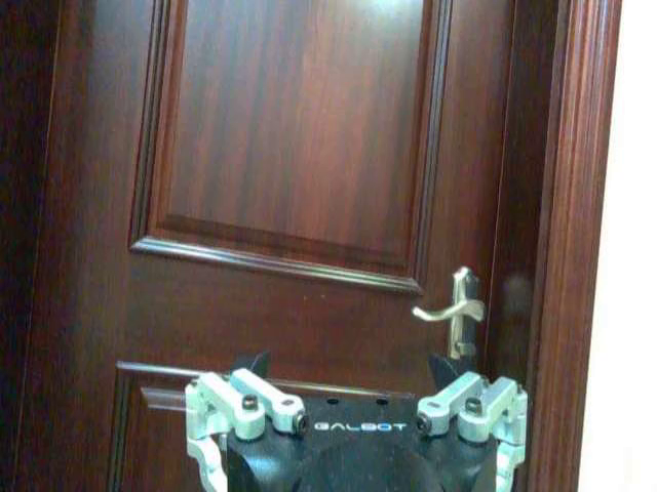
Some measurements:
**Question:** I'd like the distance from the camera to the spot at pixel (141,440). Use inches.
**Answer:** Approximately 18.8 inches.

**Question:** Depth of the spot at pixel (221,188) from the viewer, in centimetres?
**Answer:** The depth is 49.6 centimetres.

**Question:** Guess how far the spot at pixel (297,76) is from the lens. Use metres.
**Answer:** Roughly 0.513 metres from the viewpoint.

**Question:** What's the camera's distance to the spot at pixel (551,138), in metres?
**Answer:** The camera is 0.467 metres from the spot at pixel (551,138).

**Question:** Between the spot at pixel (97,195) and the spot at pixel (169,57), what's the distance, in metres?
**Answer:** approx 0.182 metres

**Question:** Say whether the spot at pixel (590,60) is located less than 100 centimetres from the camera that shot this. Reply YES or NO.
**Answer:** YES

